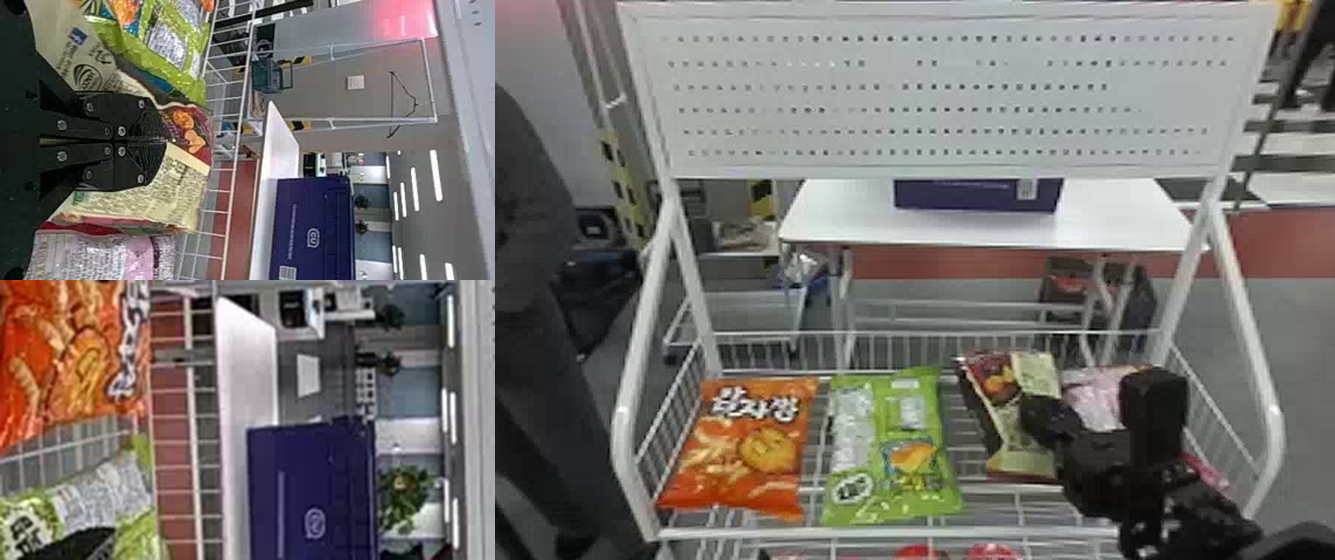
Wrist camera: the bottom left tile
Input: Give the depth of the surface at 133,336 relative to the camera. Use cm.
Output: around 43.9 centimetres
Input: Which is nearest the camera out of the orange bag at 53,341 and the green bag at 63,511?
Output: the orange bag
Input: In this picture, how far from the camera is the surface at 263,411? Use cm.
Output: around 162.8 centimetres
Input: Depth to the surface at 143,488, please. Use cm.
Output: around 50.7 centimetres
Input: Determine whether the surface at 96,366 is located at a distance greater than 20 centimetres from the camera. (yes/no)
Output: yes
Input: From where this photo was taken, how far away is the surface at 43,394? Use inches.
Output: around 13.9 inches
